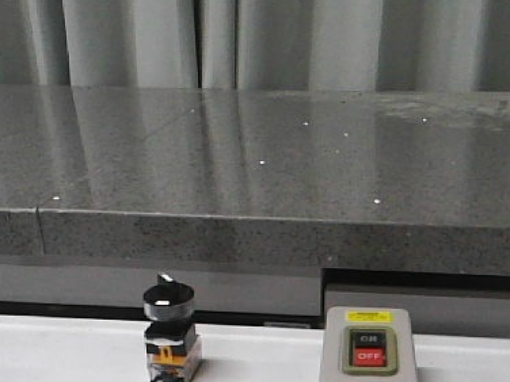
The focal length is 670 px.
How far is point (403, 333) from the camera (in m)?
0.430
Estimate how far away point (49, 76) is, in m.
1.124
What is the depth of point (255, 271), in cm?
53.3
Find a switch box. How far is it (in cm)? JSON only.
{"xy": [368, 379], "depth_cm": 38.5}
